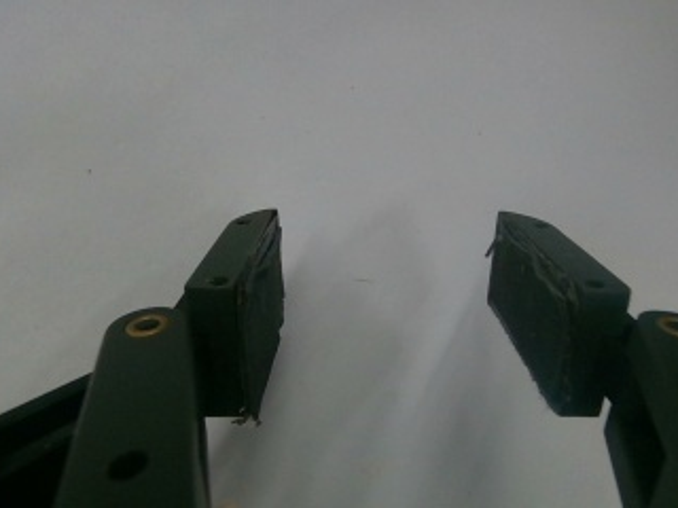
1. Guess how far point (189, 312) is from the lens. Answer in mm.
75
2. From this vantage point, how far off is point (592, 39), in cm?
17.5
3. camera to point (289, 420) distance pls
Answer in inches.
4.6
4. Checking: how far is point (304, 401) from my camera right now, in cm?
11.8
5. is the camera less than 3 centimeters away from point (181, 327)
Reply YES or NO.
NO
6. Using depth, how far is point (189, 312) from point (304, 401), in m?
0.053
